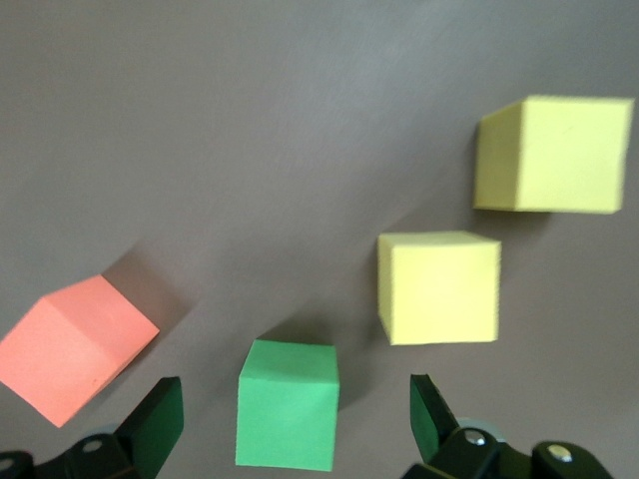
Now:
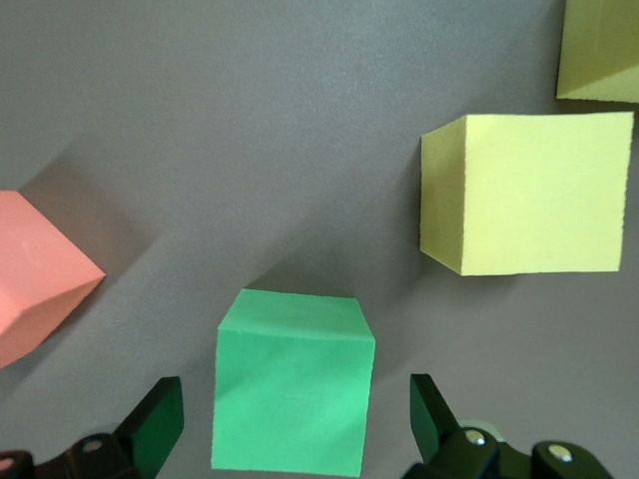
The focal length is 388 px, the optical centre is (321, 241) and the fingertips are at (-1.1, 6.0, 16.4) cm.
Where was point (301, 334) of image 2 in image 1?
[292, 379]
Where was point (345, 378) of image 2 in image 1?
[320, 408]
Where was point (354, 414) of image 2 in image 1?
[326, 431]
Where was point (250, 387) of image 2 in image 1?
[259, 413]
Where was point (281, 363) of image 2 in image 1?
[279, 398]
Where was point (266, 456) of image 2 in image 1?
[270, 457]
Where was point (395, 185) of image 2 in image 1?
[361, 267]
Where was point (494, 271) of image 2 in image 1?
[414, 342]
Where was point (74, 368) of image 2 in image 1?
[137, 394]
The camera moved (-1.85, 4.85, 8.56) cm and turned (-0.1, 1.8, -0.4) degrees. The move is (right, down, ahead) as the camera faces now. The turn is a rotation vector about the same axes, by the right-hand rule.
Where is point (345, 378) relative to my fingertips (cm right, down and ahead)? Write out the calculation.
Same point in image 1: (320, 408)
Lens distortion: small
Without the rotation = (320, 408) rotated by (0.1, -1.8, 0.4) degrees = (307, 407)
Shift in x = 307 - 345 = -38 px
Pixels from centre = 307 - 321 = -14 px
Depth = (focal length · move right - pixels from centre · move ahead) / shift = (388 · (-1.85) - (-14) · 8.56) / (-38) = (-717.8 - (-119.84)) / (-38) = -597.96 / (-38) = 15.7 cm
Right of the camera = (x - centre x) · depth / focal length = (345 - 321) · 15.7 / 388 = 1.0 cm
Down from the camera = (y - centre y) · depth / focal length = (378 - 241) · 15.7 / 388 = 5.5 cm
Offset = (right, down, depth) - fingertips = (1.0, 5.5, 15.7) - (-1.1, 6.0, 16.4) = (2.1, -0.5, -0.7) cm
Between the fingers? maybe
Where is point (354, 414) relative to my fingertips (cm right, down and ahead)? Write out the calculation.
Same point in image 1: (326, 431)
Lens distortion: small
Without the rotation = (326, 431) rotated by (0.1, -1.8, 0.4) degrees = (312, 430)
Shift in x = 312 - 354 = -42 px
Pixels from centre = 312 - 321 = -9 px
Depth = (focal length · move right - pixels from centre · move ahead) / shift = (388 · (-1.85) - (-9) · 8.56) / (-42) = (-717.8 - (-77.04)) / (-42) = -640.76 / (-42) = 15.3 cm
Right of the camera = (x - centre x) · depth / focal length = (354 - 321) · 15.3 / 388 = 1.3 cm
Down from the camera = (y - centre y) · depth / focal length = (414 - 241) · 15.3 / 388 = 6.8 cm
Offset = (right, down, depth) - fingertips = (1.3, 6.8, 15.3) - (-1.1, 6.0, 16.4) = (2.4, 0.8, -1.1) cm
Between the fingers? maybe
